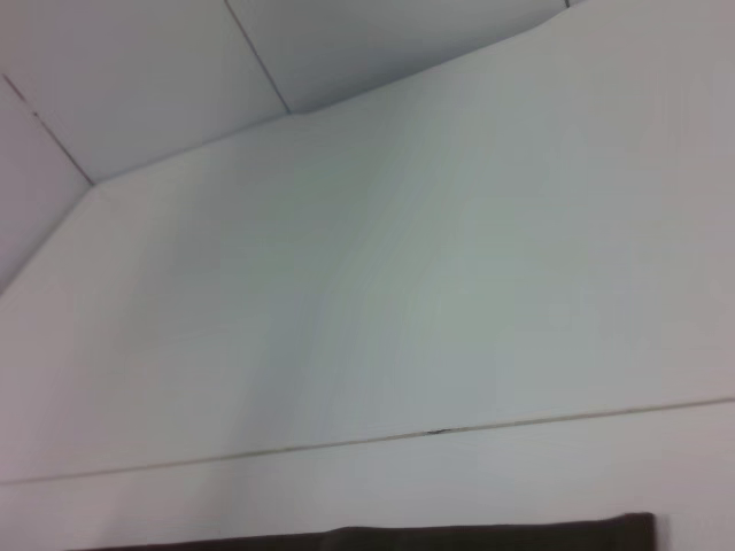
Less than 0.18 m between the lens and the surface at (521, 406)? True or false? false
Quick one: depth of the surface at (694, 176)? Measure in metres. 0.510 m
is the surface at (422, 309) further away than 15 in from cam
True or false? true
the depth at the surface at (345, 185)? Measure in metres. 0.758 m
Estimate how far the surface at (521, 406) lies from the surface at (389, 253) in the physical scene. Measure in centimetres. 23.0 cm
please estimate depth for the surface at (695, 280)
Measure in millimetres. 437 mm
